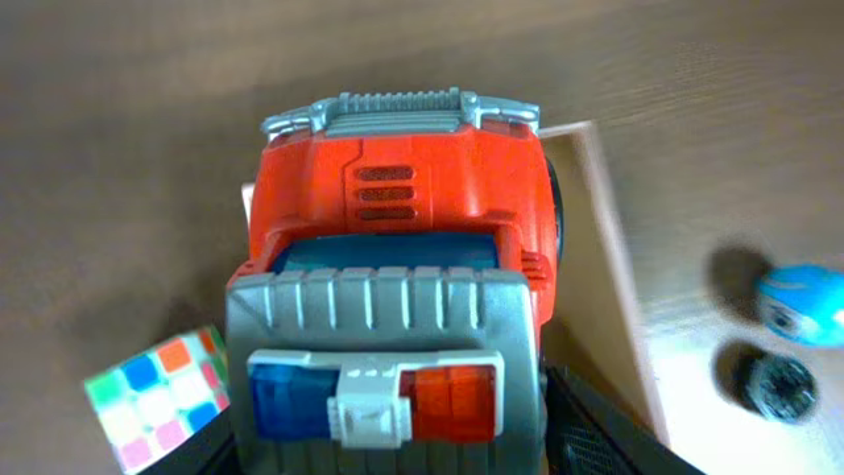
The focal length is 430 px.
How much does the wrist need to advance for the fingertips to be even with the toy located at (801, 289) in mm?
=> 193
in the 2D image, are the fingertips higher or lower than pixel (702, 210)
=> lower
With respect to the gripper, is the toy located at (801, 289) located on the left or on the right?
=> right
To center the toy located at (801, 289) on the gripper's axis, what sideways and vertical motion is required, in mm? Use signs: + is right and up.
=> 277, -98
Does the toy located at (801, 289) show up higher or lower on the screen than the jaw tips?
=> higher
